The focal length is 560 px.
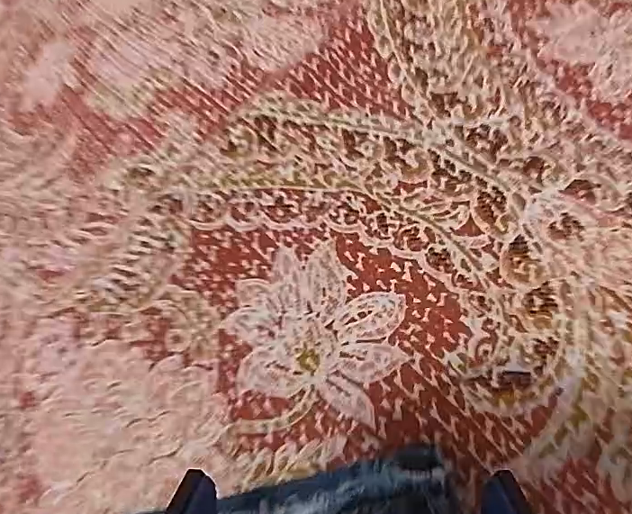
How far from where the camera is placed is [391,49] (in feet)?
0.628

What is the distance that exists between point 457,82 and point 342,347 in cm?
9.7

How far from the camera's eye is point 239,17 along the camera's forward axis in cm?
22.5

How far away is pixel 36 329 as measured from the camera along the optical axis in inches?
7.36

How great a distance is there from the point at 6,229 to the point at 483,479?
0.211 meters

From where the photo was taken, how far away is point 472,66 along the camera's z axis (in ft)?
0.585

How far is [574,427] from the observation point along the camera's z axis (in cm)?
12.2

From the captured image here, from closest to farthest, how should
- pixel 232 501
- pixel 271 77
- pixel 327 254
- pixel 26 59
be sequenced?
1. pixel 232 501
2. pixel 327 254
3. pixel 271 77
4. pixel 26 59

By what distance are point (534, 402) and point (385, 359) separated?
40mm

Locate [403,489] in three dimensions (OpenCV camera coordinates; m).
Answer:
(0.020, 0.054, 0.121)

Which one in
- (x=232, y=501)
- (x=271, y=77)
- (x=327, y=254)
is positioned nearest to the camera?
(x=232, y=501)

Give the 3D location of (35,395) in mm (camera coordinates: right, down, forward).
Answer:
(-100, 45, 175)

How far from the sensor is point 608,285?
0.439 ft

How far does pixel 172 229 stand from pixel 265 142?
4.3cm

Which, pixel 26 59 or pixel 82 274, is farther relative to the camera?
pixel 26 59

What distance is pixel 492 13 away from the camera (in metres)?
0.187

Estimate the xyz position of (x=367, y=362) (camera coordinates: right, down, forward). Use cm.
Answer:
(1.4, 2.8, 14.5)

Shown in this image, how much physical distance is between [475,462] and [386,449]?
2.3 centimetres

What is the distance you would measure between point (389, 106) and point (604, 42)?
0.082 meters

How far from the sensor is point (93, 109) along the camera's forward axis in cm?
22.9

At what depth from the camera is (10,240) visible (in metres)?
0.212

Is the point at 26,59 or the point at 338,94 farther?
the point at 26,59

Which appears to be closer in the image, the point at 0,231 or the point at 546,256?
the point at 546,256
